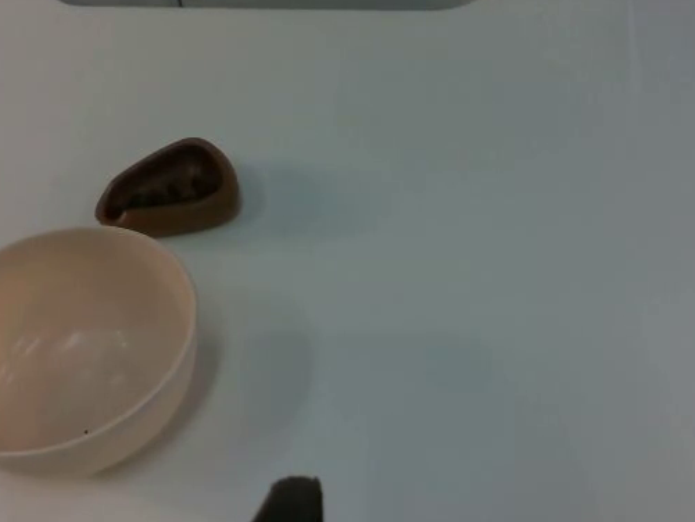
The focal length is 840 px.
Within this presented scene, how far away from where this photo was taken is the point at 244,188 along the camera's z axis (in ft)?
1.943

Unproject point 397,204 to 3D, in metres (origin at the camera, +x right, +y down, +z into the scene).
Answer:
(0.033, -0.038, 0.566)

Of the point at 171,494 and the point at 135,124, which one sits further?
the point at 135,124

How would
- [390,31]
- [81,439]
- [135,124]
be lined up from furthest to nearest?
[390,31] > [135,124] > [81,439]

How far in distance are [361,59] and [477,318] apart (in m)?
0.283

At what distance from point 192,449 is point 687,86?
0.437 m

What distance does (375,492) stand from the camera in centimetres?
42.1

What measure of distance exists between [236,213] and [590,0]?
36.0 cm

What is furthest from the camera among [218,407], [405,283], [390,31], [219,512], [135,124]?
[390,31]

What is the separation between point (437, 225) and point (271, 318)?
126 mm

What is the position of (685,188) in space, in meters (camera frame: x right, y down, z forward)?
(0.219, -0.047, 0.551)

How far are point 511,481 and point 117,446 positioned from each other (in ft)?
0.632

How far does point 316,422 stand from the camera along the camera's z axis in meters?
0.453

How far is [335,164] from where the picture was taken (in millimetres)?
601

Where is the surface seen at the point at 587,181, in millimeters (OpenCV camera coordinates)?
(159, -53, 565)

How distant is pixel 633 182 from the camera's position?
0.560 metres

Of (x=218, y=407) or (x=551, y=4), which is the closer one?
(x=218, y=407)

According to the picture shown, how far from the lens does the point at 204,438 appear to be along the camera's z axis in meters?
0.453

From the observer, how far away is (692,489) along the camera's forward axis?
406 millimetres

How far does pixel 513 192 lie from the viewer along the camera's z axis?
22.20 inches

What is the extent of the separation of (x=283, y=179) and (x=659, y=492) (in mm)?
320

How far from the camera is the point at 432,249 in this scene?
21.05 inches

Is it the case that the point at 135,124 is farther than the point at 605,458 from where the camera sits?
Yes
